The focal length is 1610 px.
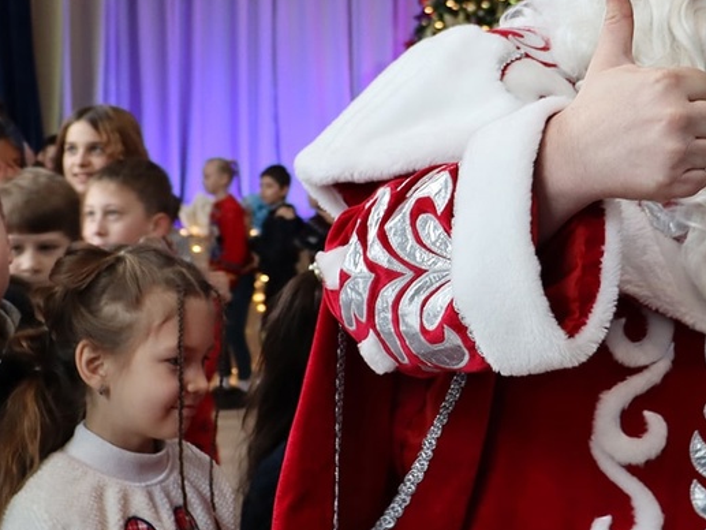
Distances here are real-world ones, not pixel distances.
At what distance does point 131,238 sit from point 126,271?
137cm

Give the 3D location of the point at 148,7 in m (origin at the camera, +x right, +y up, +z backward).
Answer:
(-1.49, 1.87, -11.76)

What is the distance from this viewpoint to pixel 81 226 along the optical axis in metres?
3.32

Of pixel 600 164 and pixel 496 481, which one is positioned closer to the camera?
pixel 600 164

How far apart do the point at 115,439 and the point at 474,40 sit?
73 centimetres

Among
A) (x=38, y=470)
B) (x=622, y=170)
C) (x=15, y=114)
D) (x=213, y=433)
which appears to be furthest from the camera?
(x=15, y=114)

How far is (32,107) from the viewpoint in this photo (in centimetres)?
1098

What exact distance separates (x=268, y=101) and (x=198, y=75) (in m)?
0.55

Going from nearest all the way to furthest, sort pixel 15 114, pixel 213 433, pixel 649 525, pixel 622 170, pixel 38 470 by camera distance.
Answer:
pixel 622 170 → pixel 649 525 → pixel 38 470 → pixel 213 433 → pixel 15 114

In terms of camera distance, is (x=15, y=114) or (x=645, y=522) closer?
(x=645, y=522)

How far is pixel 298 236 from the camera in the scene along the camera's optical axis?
31.5ft

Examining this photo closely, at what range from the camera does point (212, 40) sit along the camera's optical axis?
11913 mm

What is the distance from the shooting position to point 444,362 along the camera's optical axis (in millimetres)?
1264

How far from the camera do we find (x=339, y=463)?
1417mm

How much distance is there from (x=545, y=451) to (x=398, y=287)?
0.73 feet

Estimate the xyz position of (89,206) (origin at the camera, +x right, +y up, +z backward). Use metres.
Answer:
(-0.56, 0.12, -3.44)

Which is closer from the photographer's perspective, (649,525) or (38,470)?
(649,525)

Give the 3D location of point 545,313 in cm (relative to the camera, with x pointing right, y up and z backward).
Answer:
(14, -4, -119)

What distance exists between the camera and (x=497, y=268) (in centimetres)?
119

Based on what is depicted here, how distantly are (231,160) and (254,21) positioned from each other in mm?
1459

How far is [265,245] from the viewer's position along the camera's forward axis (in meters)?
9.61

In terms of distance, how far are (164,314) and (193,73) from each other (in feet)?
33.0

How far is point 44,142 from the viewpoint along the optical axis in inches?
433
